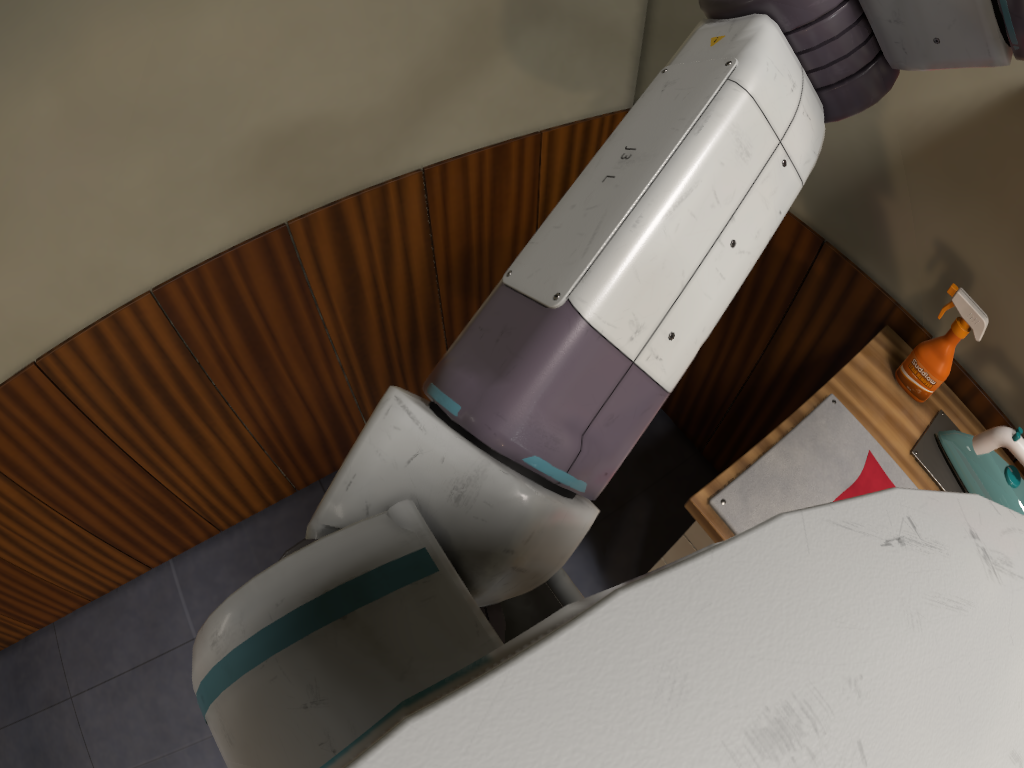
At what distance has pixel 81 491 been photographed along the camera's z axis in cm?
101.9

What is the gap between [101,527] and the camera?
114.2cm

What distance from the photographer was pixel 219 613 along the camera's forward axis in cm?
19.4

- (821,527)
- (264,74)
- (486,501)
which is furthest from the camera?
(264,74)

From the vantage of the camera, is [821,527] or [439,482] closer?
[821,527]

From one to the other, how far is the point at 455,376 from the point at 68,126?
2.712 feet

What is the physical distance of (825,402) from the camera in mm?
750

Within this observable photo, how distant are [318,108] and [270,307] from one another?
0.445 m

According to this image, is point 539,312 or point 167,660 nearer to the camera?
point 539,312

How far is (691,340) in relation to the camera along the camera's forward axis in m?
0.255

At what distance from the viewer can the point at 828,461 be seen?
69.0cm

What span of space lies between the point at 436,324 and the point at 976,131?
1.324m

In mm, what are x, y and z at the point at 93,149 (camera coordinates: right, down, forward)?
(-673, -377, 597)

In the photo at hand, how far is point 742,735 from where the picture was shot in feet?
0.127

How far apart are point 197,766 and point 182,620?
1.555 feet

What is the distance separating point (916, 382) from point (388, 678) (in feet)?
3.164

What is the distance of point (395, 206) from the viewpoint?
106.0cm

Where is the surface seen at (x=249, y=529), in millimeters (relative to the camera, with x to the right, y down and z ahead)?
(-852, 472, 1517)

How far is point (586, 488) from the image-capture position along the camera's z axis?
0.840ft

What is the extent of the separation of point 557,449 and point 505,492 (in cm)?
3.4

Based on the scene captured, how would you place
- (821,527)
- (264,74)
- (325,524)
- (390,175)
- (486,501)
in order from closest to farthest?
(821,527)
(486,501)
(325,524)
(264,74)
(390,175)

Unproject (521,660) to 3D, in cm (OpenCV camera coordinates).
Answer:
(0.1, 2.8, 4.8)

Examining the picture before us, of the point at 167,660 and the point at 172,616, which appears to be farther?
the point at 172,616
